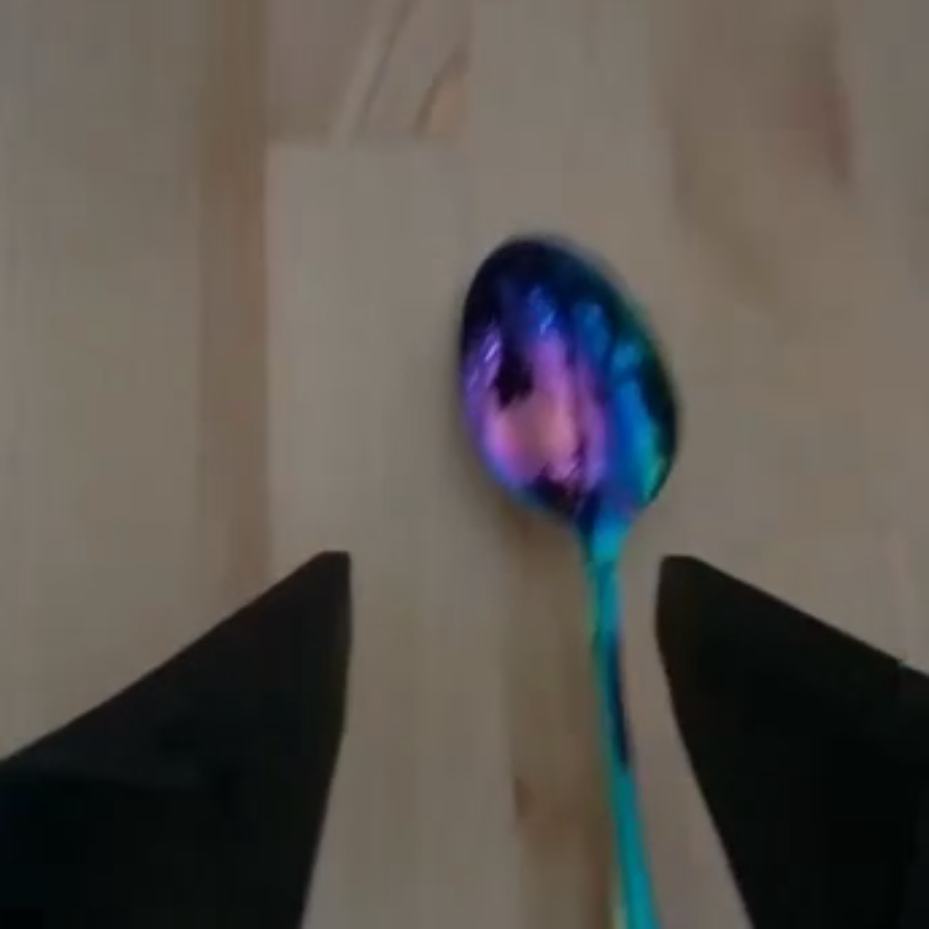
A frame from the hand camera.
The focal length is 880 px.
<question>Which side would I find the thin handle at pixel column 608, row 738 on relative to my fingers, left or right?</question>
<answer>Relative to the gripper, the thin handle at pixel column 608, row 738 is on the right.</answer>
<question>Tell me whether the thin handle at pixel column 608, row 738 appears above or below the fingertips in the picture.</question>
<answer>The thin handle at pixel column 608, row 738 appears below the fingertips in the picture.</answer>
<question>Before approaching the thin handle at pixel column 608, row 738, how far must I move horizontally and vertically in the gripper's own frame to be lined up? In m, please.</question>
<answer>Aligning the claw with the thin handle at pixel column 608, row 738 in the end effector's frame takes 0.024 m to the right and 0.060 m down.</answer>
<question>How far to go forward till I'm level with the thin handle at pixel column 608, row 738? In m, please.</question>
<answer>The remaining forward travel before the fingers are even with the thin handle at pixel column 608, row 738 is 0.050 m.</answer>
